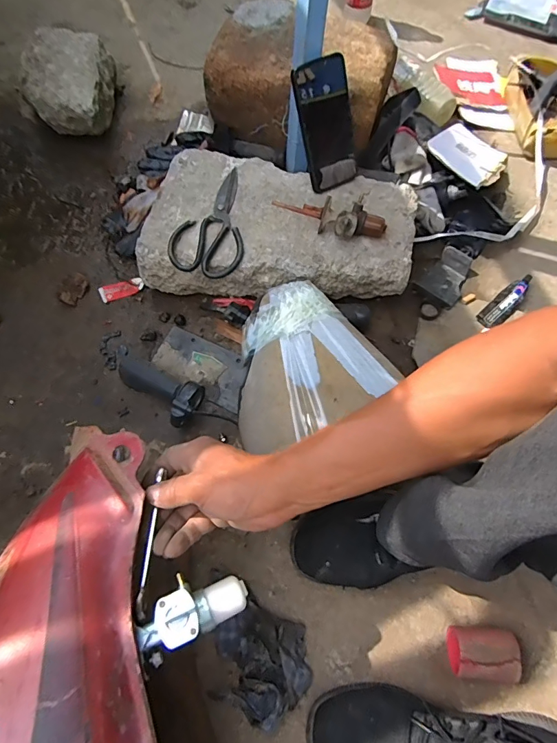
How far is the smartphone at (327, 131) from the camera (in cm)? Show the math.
Opposite edges: (315, 59), (338, 187)
True span across the view: about 19.1 cm
Span in pixels = sqrt((338 - 315)^2 + (187 - 59)^2) = 130 px
Focal length: about 420 px
Depth = focal length * true span / span in pixels = 420 * 19.1 / 130 = 61.7 cm
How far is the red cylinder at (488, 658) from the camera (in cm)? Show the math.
Opposite edges: (447, 654), (521, 654)
True span across the view: about 8.6 cm
Span in pixels = 521 - 447 = 74 px
Depth = focal length * true span / span in pixels = 420 * 8.6 / 74 = 48.8 cm
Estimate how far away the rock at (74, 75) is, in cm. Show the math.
Opposite edges: (66, 28), (66, 135)
True span across the view: about 20.4 cm
Span in pixels = 135 - 28 = 107 px
Depth = focal length * true span / span in pixels = 420 * 20.4 / 107 = 80.1 cm
